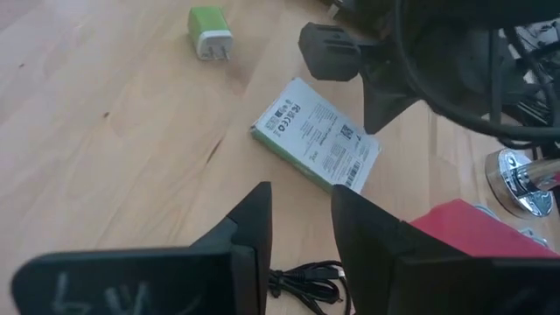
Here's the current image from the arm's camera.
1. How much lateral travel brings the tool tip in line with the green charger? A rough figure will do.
8 cm to the left, roughly.
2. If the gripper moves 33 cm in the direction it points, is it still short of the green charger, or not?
No.
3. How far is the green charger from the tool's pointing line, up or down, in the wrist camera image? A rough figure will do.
That's 7 cm up, gripper frame.
